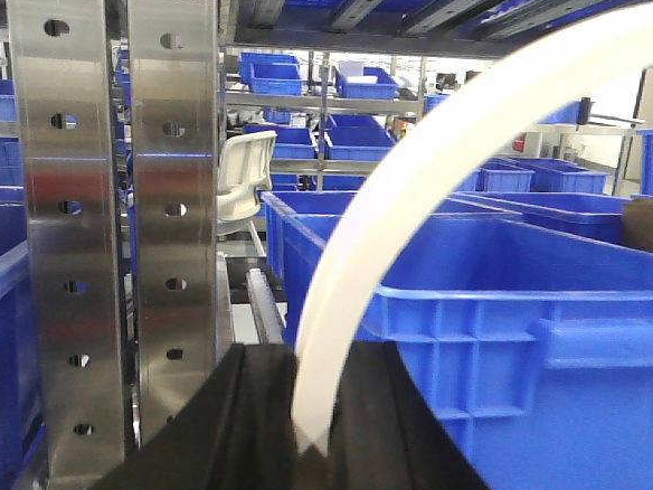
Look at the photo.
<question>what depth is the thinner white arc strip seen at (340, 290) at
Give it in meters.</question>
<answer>0.085m</answer>
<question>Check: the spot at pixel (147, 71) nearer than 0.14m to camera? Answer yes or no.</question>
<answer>no</answer>
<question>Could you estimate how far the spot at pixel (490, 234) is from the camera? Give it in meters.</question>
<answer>0.766m</answer>
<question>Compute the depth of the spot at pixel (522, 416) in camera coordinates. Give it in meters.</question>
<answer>0.351m</answer>
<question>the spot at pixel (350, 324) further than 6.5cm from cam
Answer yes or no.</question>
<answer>yes</answer>
